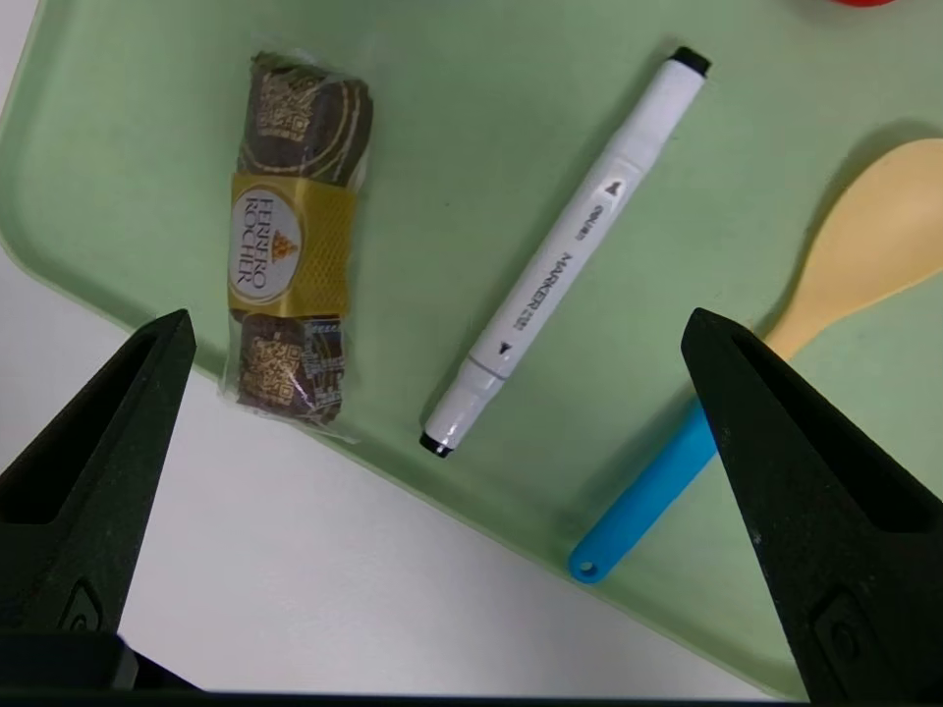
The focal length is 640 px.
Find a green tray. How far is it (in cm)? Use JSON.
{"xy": [509, 80], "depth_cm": 21.2}
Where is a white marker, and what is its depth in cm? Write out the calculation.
Position in the image: (632, 153)
Endpoints: (429, 450), (698, 55)
Size in pixels = √((698 - 429)² + (450 - 55)²) = 478 px
Actual size ≈ 15.2 cm
Distance from the camera = focal length · actual size / size in pixels = 640 · 15.2 / 478 = 20.4 cm
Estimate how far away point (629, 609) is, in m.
0.24
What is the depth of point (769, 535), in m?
0.09
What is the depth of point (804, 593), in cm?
8.0
